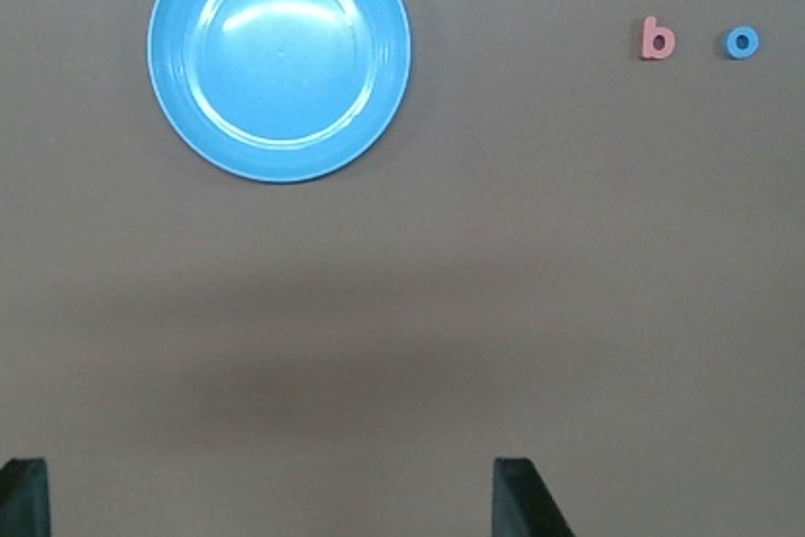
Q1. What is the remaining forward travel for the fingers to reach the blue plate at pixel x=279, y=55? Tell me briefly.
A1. 43 cm along the approach axis.

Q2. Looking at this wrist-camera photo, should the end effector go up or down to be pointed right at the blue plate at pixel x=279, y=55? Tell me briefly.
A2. Needs to go up.

